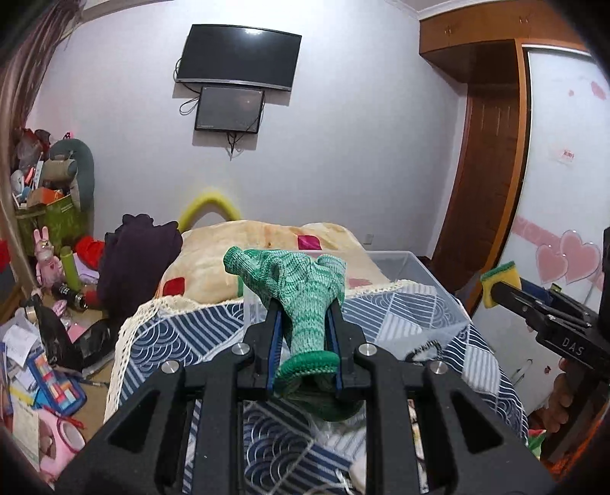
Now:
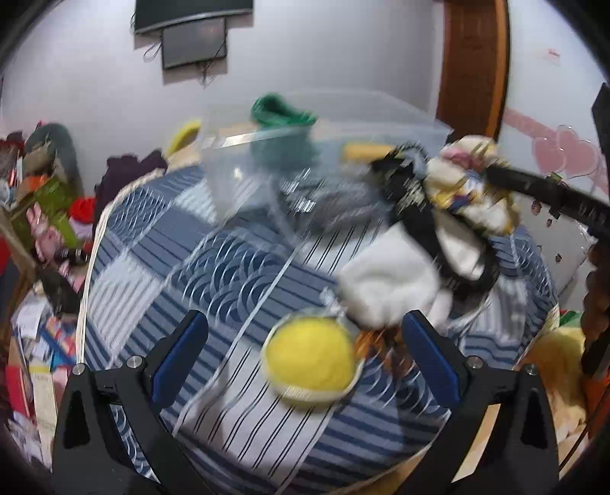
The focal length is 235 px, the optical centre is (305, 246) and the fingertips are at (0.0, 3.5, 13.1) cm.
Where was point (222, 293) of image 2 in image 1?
[255, 463]
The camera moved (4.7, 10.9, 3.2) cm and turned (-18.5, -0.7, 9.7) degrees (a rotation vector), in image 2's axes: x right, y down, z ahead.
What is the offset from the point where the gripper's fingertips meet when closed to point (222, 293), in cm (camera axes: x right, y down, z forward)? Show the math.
Same point in image 1: (255, 463)
Lens distortion: large, but it has little effect on this depth
With the camera's turn undone = (255, 463) rotated by (18.5, 0.7, -9.7) degrees = (292, 355)
Shift in x = 292 - 222 = 70 px
Pixels from centre = 292 - 305 = -13 px
Depth = (focal length * move right - pixels from centre * move ahead) / shift = (235 * 4.7 - (-13) * 3.2) / 70 = (1104.5 - (-41.6)) / 70 = 1146.1 / 70 = 16.4 cm
Right of the camera: about -6.1 cm
Down from the camera: about 3.5 cm
Offset = (right, down, depth) - fingertips = (-6.1, 3.5, 16.4) - (0.0, 3.5, 13.1) = (-6.1, 0.0, 3.3) cm
Between the fingers? no
